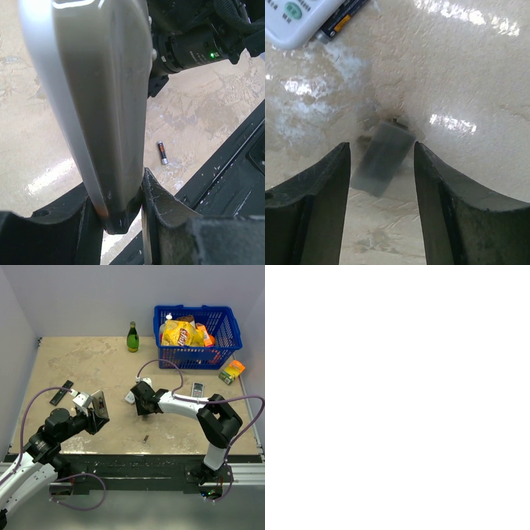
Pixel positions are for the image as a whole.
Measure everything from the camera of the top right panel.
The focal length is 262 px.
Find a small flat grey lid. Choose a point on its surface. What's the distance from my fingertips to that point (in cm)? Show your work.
Where the fingertips would meet: pixel (381, 148), depth ≈ 14.9 cm
Small flat grey lid: pixel (382, 159), depth ≈ 16.7 cm
Ahead = object depth − fingertip depth = 16.7 − 14.9 = 1.8 cm
Right of the fingertips ≈ 0.0 cm
Down from the fingertips ≈ 0.9 cm
Distance = √(ahead² + right² + down²) = √(1.8² + 0.0² + 0.9²) = 2.0 cm
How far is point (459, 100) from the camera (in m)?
0.155
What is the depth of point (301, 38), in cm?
12.5
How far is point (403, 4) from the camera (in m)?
0.138
